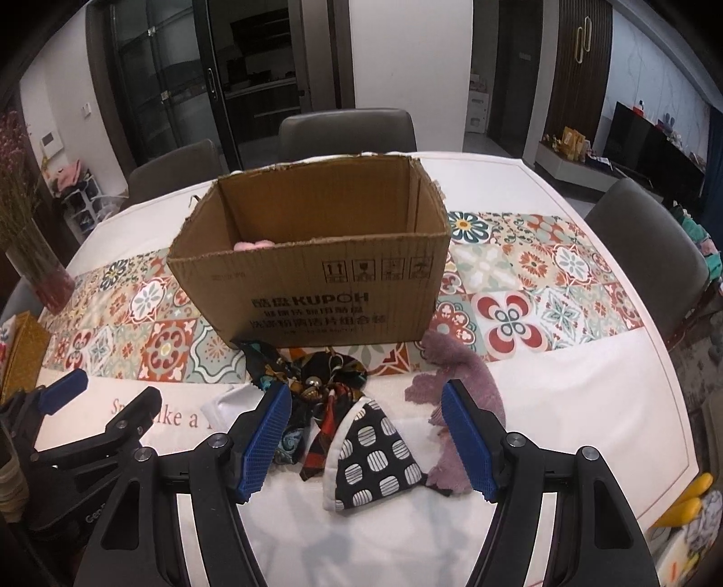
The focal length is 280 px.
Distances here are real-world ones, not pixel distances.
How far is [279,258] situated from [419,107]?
145.7 centimetres

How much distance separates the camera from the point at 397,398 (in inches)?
10.77

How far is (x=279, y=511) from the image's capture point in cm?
20.5

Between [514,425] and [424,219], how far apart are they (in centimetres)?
23.6

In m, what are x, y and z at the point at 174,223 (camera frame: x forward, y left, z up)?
(0.520, 0.451, 0.207)

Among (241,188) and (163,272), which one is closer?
(241,188)

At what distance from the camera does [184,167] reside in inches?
24.57

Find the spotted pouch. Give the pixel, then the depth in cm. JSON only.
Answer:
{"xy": [373, 461], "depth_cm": 21.0}

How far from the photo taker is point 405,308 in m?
0.254

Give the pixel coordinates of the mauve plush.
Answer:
(461, 375)

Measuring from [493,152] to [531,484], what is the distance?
335.7cm

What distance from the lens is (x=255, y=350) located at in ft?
0.767

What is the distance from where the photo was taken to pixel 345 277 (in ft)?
0.707

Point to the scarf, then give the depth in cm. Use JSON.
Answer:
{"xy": [326, 389], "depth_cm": 23.8}

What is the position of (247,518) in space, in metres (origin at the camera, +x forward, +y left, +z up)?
(0.198, 0.115, -0.202)

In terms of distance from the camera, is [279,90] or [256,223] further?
[279,90]

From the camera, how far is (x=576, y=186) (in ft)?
6.038

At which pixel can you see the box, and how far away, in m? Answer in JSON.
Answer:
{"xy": [316, 289], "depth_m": 0.226}

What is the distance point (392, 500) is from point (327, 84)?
1724 millimetres

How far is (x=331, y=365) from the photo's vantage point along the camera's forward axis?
0.877 feet

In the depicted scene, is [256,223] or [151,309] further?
[151,309]
